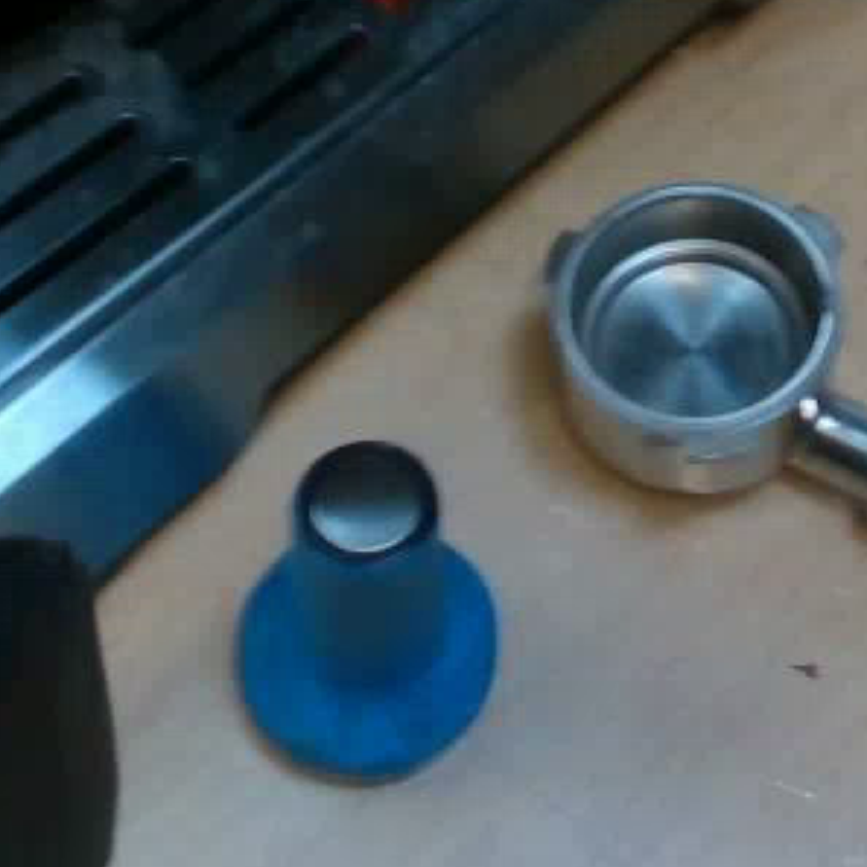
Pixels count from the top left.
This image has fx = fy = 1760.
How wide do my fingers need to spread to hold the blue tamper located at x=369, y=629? 4.7 centimetres
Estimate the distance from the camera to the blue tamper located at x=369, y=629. 31.1 centimetres
